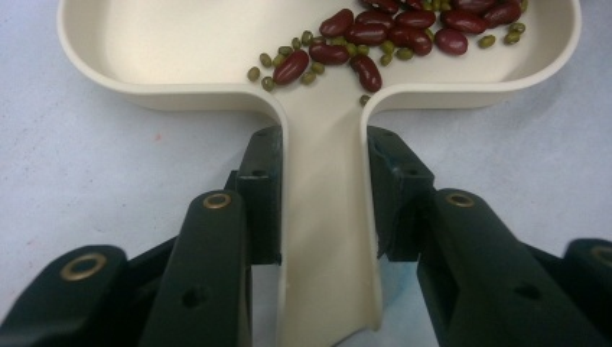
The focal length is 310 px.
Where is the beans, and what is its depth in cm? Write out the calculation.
Position in the image: (376, 35)
Edge pixels: (347, 33), (386, 35)
Apparent size = √((386 − 347)² + (35 − 33)²) = 39 px
Real size ≈ 1.4 cm
Distance from the camera = focal length × real size / apparent size = 310 × 1.4 / 39 = 11.1 cm
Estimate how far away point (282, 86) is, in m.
0.109
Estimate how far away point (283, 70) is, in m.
0.105
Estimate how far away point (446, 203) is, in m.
0.064
